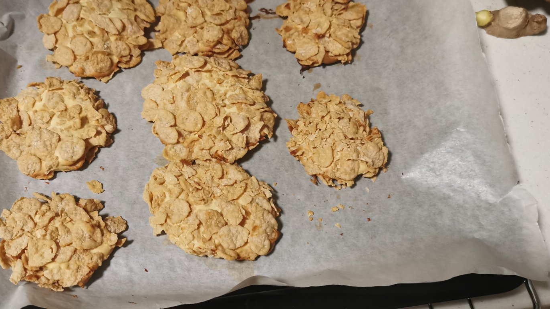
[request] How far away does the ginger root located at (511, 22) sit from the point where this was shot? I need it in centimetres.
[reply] The camera is 43.5 cm from the ginger root located at (511, 22).
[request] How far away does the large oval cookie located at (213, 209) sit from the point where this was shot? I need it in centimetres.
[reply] The camera is 38.5 cm from the large oval cookie located at (213, 209).
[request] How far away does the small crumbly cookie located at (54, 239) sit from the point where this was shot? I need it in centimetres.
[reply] The camera is 36.9 cm from the small crumbly cookie located at (54, 239).
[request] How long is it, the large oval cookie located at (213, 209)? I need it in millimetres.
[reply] I'd guess 99 mm.
